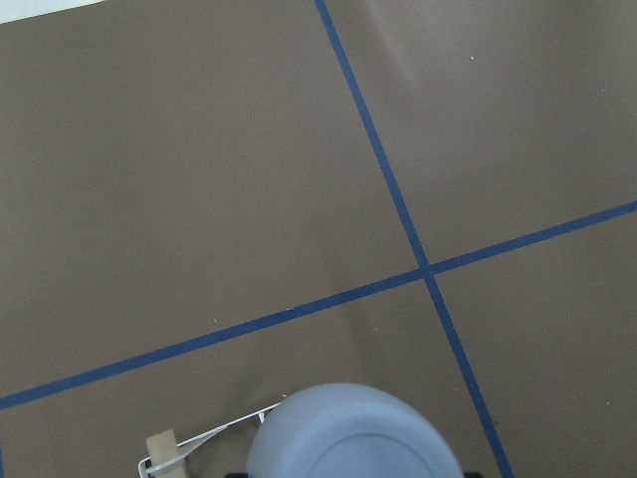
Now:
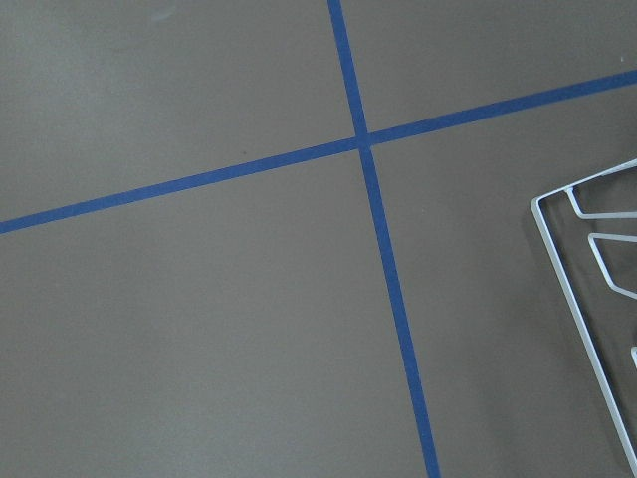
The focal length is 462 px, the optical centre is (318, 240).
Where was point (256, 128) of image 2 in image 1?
out of view
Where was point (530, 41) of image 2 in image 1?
[143, 308]
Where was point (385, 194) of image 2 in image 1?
[9, 459]
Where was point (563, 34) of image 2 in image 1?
[170, 301]
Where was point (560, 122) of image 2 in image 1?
[168, 377]
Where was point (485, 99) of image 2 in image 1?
[104, 360]
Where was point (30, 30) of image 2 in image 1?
out of view
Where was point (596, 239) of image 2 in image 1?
out of view
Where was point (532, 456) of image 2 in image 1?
out of view
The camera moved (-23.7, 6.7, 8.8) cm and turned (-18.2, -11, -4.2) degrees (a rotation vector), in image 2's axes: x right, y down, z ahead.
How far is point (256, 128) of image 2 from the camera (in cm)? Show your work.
Match in image 1: out of view, so can't triangulate
Estimated depth ≈ 38.5 cm
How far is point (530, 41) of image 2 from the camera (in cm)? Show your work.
Match in image 1: (143, 308)
Lens distortion: small
Without the rotation = (143, 308) rotated by (18.2, 11, 4.2) degrees = (239, 151)
Parallax in x = 239 - 530 = -291 px
Pixels from centre = 239 - 318 = -79 px
Depth = (focal length × move right - pixels from centre × move ahead) / parallax = (462 × (-23.7) - (-79) × 8.8) / (-291) = (-10949.4 - (-695.2)) / (-291) = -10254.2 / (-291) = 35.2 cm
